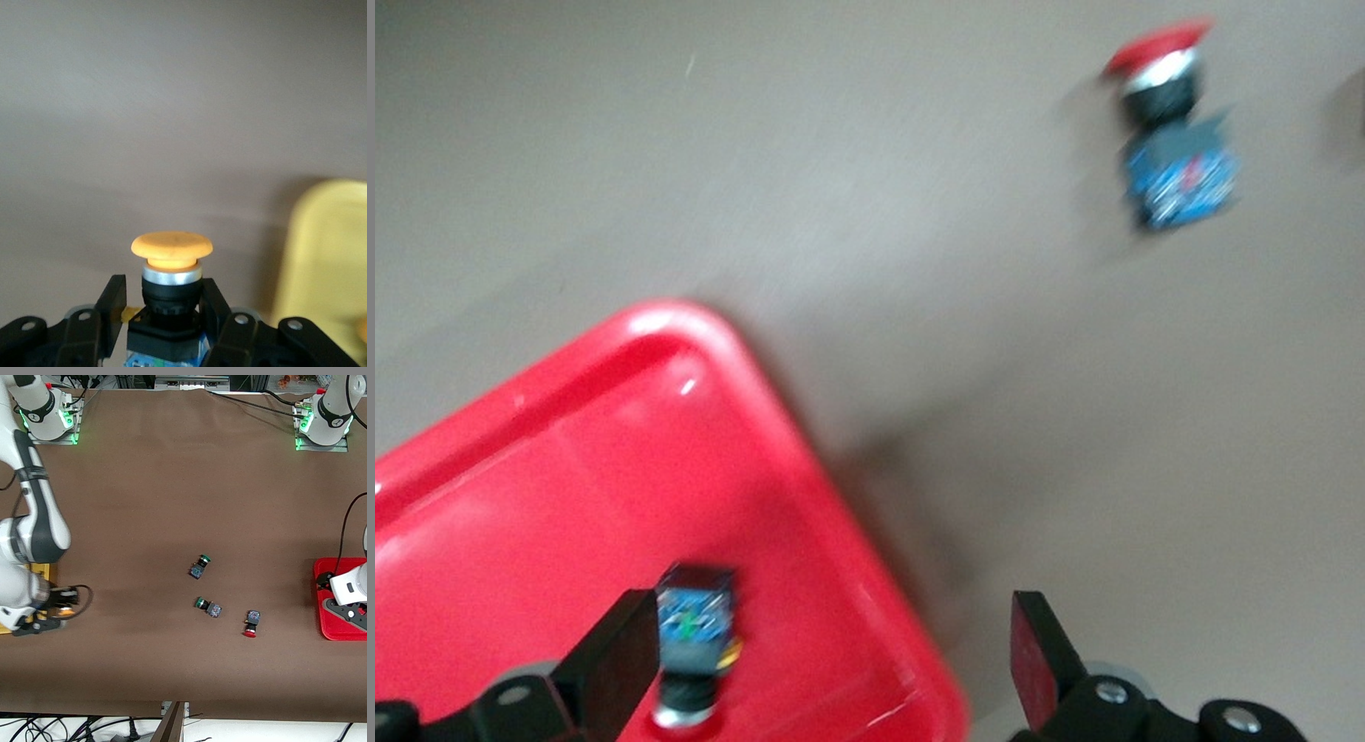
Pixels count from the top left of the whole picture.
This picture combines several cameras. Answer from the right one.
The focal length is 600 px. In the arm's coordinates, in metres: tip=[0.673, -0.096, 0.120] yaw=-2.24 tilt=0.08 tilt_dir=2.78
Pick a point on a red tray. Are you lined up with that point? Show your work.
Red tray: at (530, 481)
Going straight down, the gripper lands at: (846, 456)
Error right in the picture ≈ -0.156 m
Error up in the picture ≈ -0.007 m
Picture right, in the arm's axes = (cos(yaw), sin(yaw)) = (cos(-2.24), sin(-2.24)) = (-0.620, -0.784)
Picture up, in the arm's axes = (-sin(yaw), cos(yaw)) = (0.784, -0.620)
Move = error right * picture right + error up * picture up = -0.156 * (-0.620, -0.784) + (-0.007) * (0.784, -0.620) = (0.091, 0.127) m
Target = tip + move = (0.673, -0.096) + (0.091, 0.127) = (0.764, 0.031) m
Length of the move = sqrt(0.091^2 + 0.127^2) = 0.156 m
Lined up (within 0.02 m)? 0.156 >= 0.02, so no
